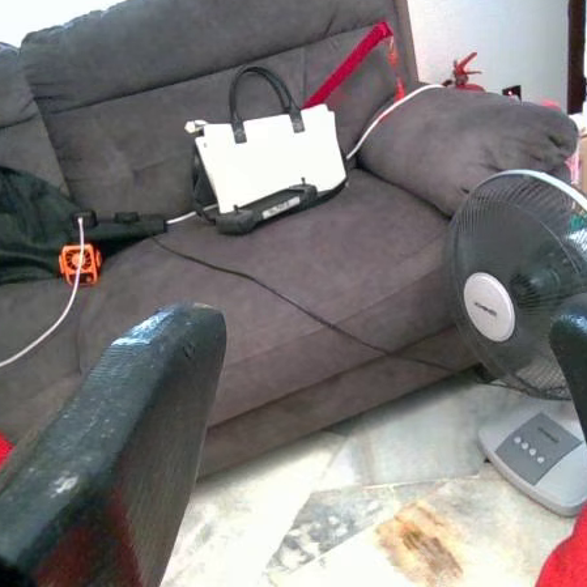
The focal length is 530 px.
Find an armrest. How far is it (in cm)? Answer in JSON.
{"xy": [446, 140], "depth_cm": 98.5}
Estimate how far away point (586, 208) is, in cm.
65.1
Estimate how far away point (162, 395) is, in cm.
7.2
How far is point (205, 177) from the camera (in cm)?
119.0
